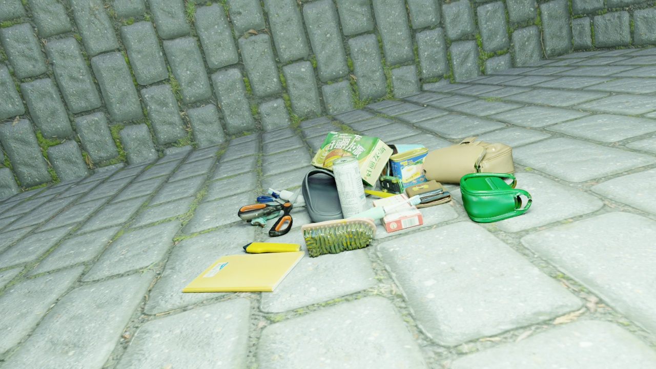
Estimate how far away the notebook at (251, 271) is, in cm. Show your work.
Opposite edges: (182, 291), (304, 253)
Real size across the view ≈ 25.2 cm
Size in pixels = √((304 - 182)² + (291 - 253)²) = 128 px
Focal length ≈ 470 px
Distance from the camera = focal length · real size / size in pixels = 470 · 25.2 / 128 = 92.5 cm
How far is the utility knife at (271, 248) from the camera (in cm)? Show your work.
Opposite edges: (243, 247), (300, 247)
Real size across the view ≈ 12.2 cm
Size in pixels = 300 - 243 = 57 px
Distance from the camera = focal length · real size / size in pixels = 470 · 12.2 / 57 = 100.6 cm
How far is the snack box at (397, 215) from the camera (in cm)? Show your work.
Opposite edges: (381, 221), (420, 212)
Real size across the view ≈ 8.8 cm
Size in pixels = √((420 - 381)² + (221 - 212)²) = 40 px
Distance from the camera = focal length · real size / size in pixels = 470 · 8.8 / 40 = 103.4 cm
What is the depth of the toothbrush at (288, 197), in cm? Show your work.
Opposite edges: (268, 193), (302, 195)
Real size across the view ≈ 9.6 cm
Size in pixels = √((302 - 268)² + (195 - 193)²) = 34 px
Distance from the camera = focal length · real size / size in pixels = 470 · 9.6 / 34 = 132.7 cm
